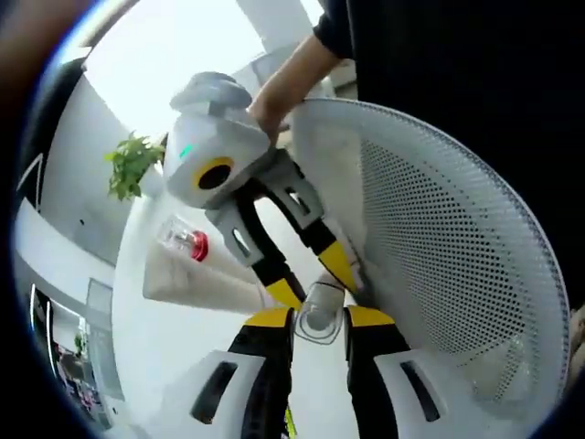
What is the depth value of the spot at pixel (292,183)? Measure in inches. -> About 5.7 inches.
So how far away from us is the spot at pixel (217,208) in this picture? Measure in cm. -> About 14.7 centimetres.
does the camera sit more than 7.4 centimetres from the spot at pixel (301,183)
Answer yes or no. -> Yes.
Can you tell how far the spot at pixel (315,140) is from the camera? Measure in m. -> About 0.230 metres.
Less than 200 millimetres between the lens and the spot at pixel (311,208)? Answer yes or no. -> Yes.
